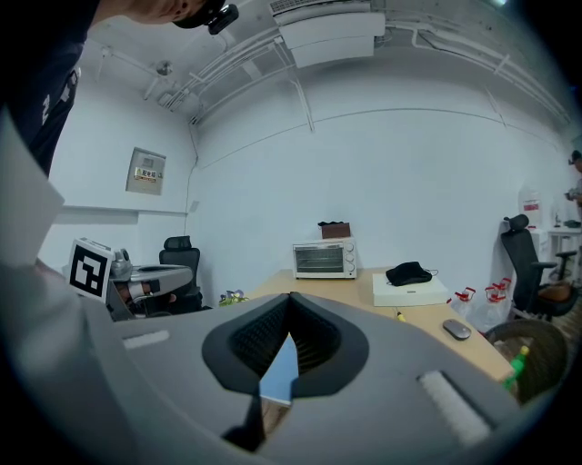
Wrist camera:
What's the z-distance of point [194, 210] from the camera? Approx. 1.678 m.
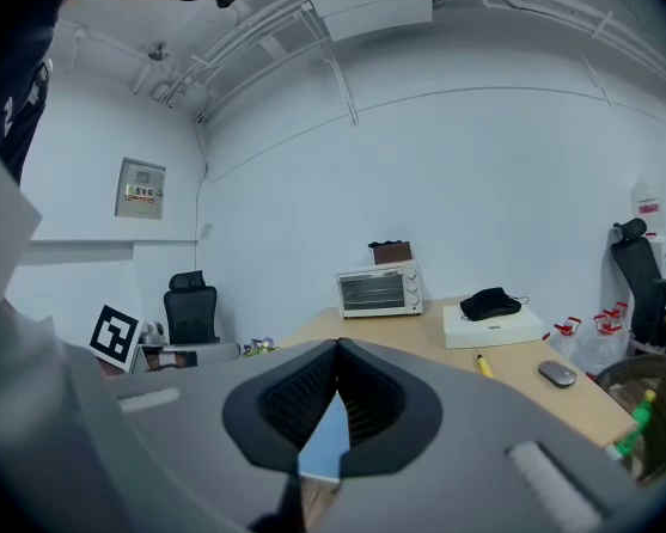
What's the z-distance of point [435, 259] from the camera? Approx. 0.989 m.
